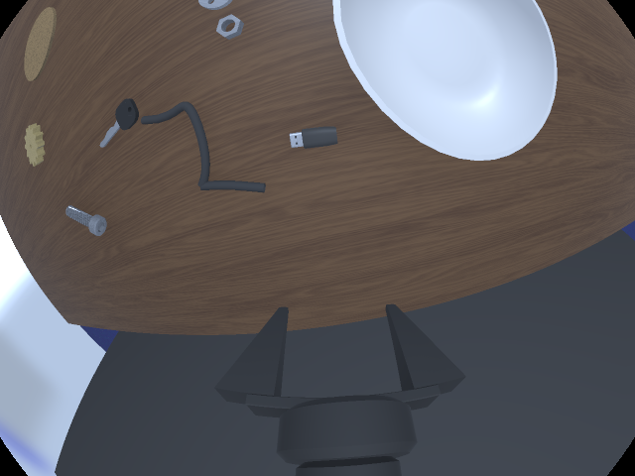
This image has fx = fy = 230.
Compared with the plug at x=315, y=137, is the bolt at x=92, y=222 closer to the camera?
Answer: no
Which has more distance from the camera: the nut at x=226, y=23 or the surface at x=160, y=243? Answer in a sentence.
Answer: Looking at the surface at x=160, y=243 and the nut at x=226, y=23, the one further back is the surface at x=160, y=243.
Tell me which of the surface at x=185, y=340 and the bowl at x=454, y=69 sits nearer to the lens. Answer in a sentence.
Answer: The surface at x=185, y=340 and the bowl at x=454, y=69 differ in depth, and the closer of them is the bowl at x=454, y=69.
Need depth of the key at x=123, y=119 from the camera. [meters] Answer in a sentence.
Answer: The key at x=123, y=119 appears at a camera distance of 0.108 m.
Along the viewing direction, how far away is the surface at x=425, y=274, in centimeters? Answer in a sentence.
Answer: The surface at x=425, y=274 sits 17.3 cm from the camera.
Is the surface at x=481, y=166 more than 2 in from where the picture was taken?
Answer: yes
